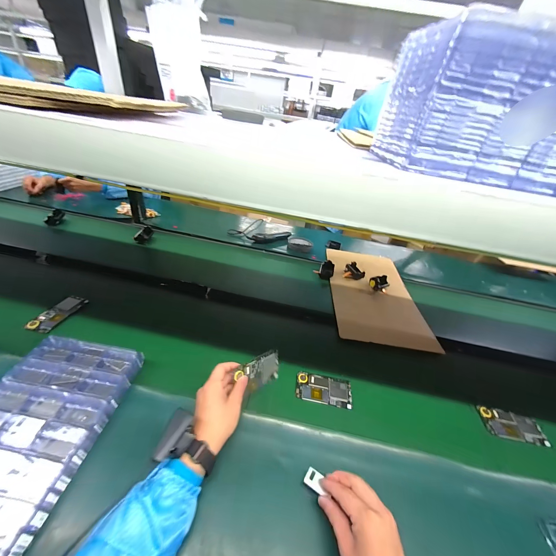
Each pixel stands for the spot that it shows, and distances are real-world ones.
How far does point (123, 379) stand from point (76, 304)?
1.036 ft

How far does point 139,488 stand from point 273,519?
203 millimetres

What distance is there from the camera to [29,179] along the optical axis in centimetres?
110.2

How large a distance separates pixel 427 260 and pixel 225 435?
1374 mm

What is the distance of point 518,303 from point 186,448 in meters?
1.46

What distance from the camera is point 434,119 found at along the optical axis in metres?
0.22

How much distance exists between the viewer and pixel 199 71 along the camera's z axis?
24.28 inches

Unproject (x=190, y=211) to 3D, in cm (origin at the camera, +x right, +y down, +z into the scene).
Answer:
(-51.8, -39.3, 142.4)

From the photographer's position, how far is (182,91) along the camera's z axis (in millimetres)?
602

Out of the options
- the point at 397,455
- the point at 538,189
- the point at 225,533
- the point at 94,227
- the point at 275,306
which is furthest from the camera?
the point at 94,227

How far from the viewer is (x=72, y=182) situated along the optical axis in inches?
43.13

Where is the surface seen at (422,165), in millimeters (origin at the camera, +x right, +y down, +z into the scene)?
(146, -113, 242)

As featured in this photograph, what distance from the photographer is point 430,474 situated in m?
0.42

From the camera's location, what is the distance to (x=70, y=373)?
46.9 cm

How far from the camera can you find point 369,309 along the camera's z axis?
0.85 m

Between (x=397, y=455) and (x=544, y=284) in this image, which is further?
(x=544, y=284)

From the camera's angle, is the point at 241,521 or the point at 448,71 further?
the point at 241,521

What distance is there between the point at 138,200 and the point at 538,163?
110.9cm

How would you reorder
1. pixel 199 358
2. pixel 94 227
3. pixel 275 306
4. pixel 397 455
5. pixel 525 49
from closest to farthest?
pixel 525 49
pixel 397 455
pixel 199 358
pixel 275 306
pixel 94 227

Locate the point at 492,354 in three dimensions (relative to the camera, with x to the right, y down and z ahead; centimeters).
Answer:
(81.2, 29.0, 91.2)

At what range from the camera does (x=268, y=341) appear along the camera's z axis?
0.66 metres

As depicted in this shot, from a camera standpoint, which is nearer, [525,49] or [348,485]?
[525,49]

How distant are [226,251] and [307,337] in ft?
1.67
